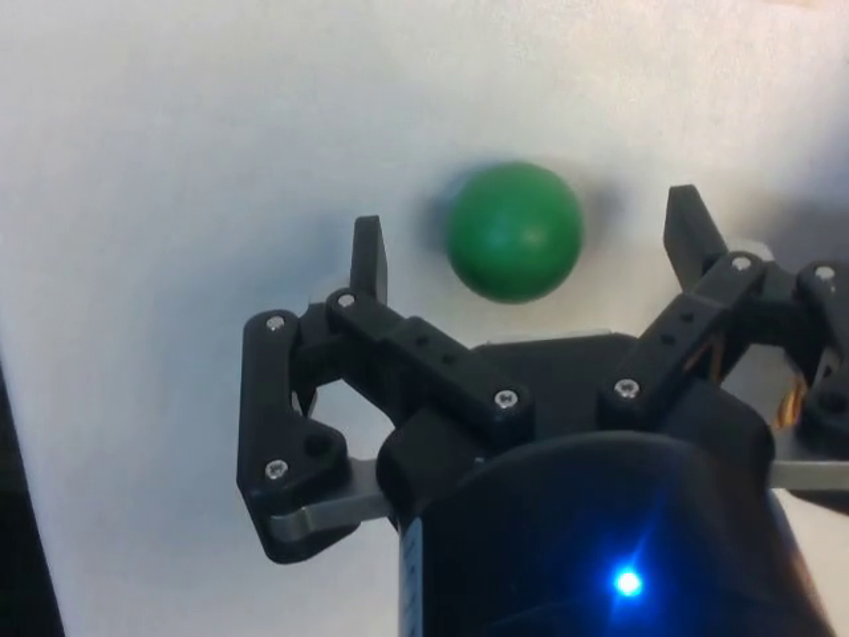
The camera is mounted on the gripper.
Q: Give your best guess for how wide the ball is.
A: Approximately 4.3 centimeters
